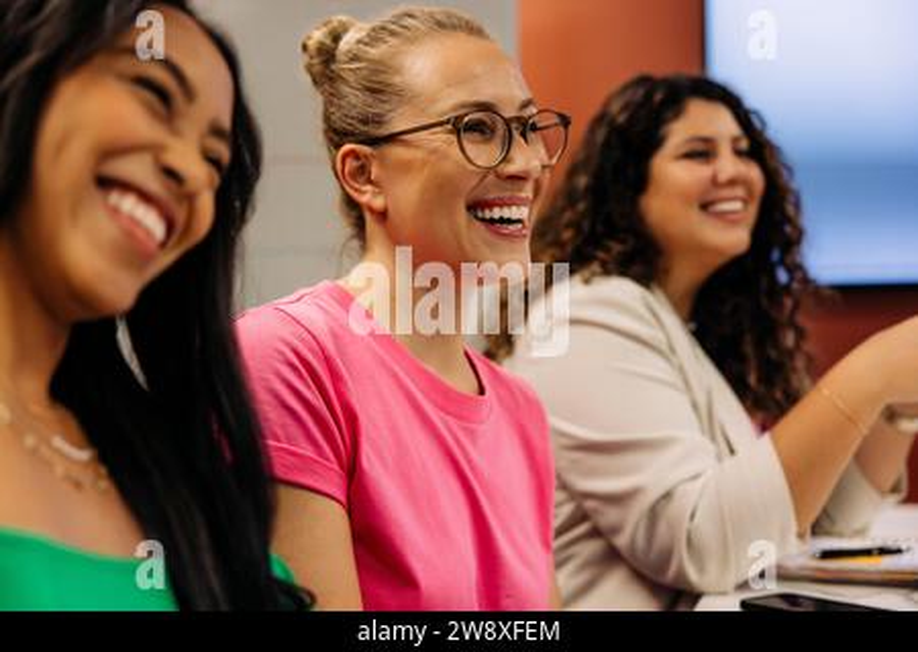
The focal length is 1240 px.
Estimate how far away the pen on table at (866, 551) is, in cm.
122.8
